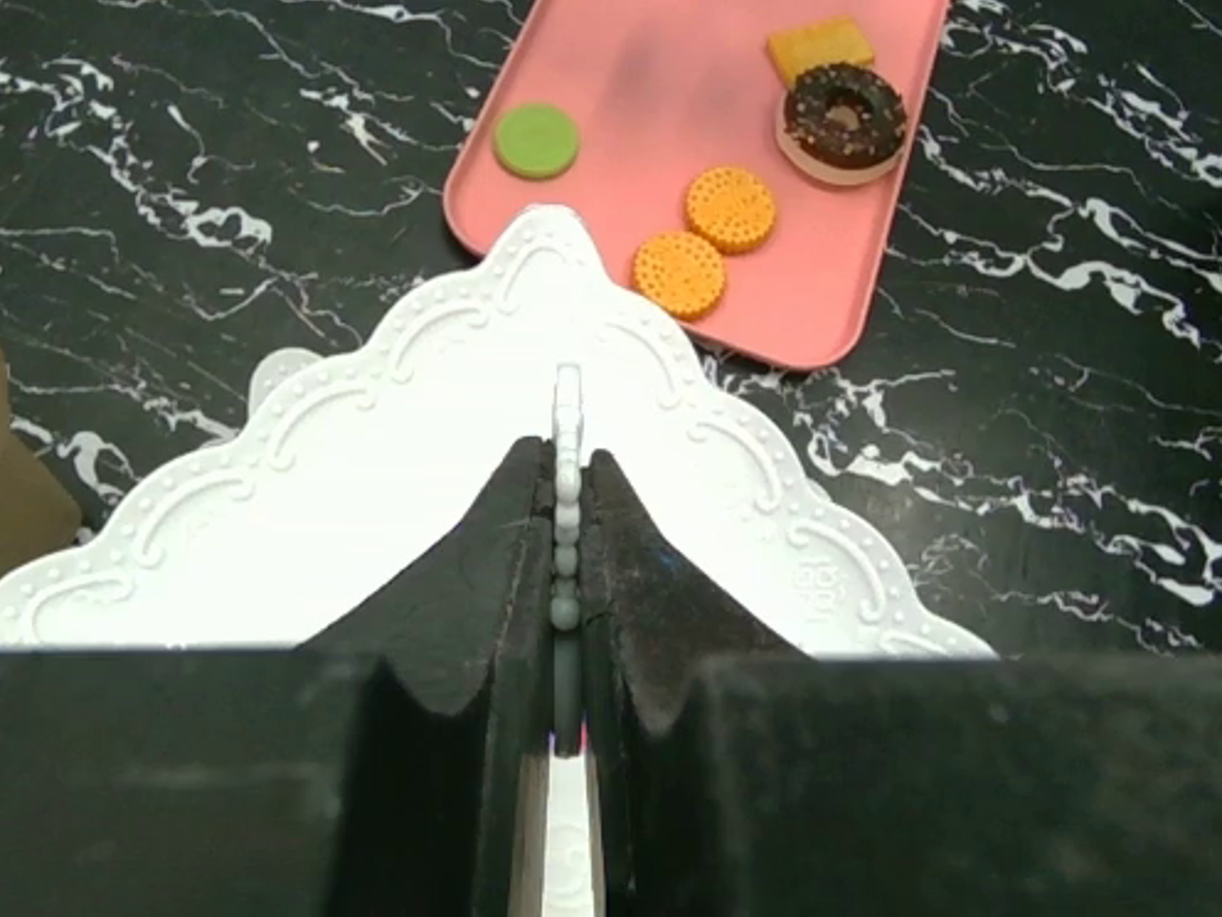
How wide is the chocolate doughnut, so I know how far to open the claw (m)? Roughly is fine.

0.07 meters.

dist the chocolate doughnut at (x=843, y=109) to the green disc at (x=533, y=134) (m)? Roughly is fine.

0.17 meters.

